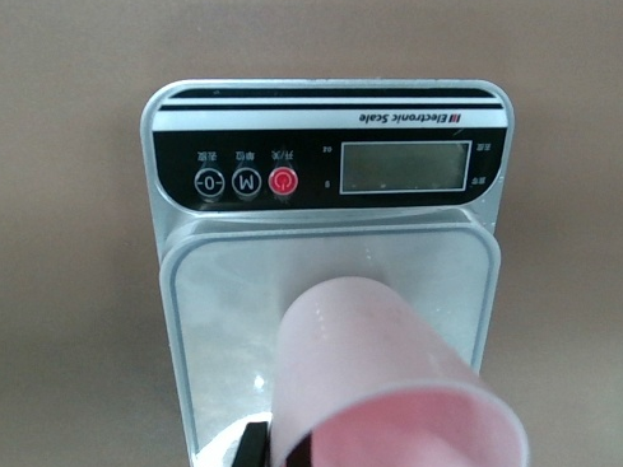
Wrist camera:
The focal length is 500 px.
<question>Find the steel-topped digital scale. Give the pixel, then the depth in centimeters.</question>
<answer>column 331, row 230, 20.7 centimeters</answer>
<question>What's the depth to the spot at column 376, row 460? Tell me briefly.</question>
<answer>Somewhere near 18.6 centimeters.</answer>
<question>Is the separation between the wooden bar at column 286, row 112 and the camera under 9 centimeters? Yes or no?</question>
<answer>I don't see any wooden bar in this image.</answer>
